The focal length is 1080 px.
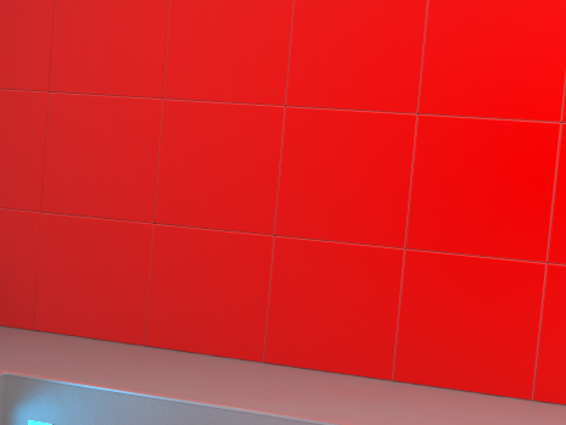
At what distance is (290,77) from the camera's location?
4.16 meters

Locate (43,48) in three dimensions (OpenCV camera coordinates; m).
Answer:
(-0.99, -0.68, 4.40)

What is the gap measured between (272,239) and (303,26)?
821 mm

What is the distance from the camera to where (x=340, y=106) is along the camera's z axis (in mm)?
4123

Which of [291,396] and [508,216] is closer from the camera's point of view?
[291,396]

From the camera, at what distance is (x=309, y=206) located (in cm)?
416

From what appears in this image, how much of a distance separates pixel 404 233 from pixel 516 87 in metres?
0.66

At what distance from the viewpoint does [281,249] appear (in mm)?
4193

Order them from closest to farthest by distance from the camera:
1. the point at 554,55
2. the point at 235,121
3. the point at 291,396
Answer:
the point at 291,396 → the point at 554,55 → the point at 235,121

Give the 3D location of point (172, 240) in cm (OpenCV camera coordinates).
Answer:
(-44, 11, 429)

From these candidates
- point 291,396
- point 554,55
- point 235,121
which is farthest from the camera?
point 235,121

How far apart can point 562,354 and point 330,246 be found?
3.00 feet

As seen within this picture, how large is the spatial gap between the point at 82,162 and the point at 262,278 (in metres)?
0.89

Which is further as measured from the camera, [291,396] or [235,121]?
[235,121]

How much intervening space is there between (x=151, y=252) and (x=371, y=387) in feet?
3.40

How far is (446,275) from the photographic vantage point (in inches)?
160

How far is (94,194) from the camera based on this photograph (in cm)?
437

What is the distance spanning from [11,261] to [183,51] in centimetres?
114

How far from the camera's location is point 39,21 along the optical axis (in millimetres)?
4396

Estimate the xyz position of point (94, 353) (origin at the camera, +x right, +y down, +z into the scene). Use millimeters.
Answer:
(-723, 542, 4085)

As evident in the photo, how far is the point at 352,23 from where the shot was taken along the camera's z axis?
13.5 feet

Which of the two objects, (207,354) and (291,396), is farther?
(207,354)

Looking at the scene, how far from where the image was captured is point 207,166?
13.9 ft
